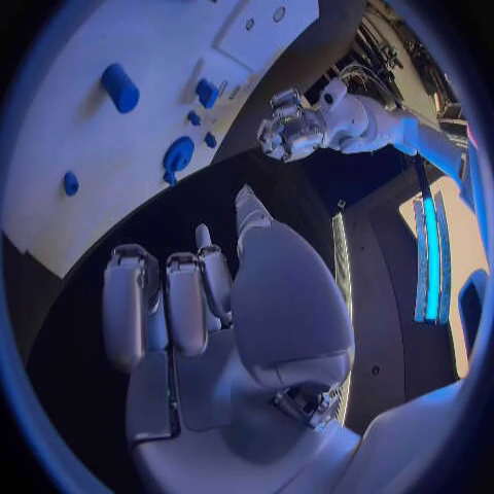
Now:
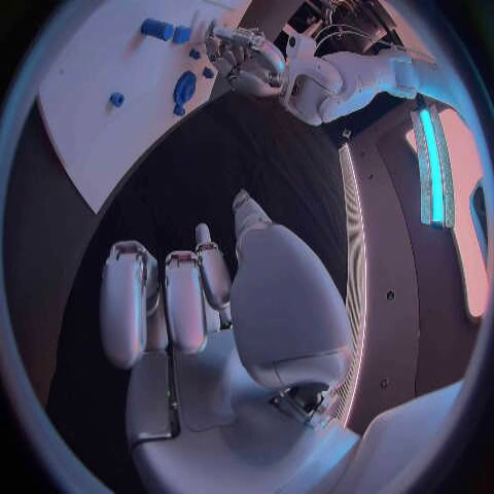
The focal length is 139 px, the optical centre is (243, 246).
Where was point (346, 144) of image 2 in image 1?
[340, 214]
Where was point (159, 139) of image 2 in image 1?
[142, 206]
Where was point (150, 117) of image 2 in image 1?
[130, 187]
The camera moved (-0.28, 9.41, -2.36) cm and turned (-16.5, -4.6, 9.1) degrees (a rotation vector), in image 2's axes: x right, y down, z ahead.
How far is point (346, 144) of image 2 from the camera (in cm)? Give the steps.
In image 1: (340, 214)
Lens distortion: too large to triangulate
Estimated depth ≈ 194.9 cm
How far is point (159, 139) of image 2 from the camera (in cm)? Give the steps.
In image 1: (142, 206)
Lens distortion: too large to triangulate
Estimated depth ≈ 23.7 cm
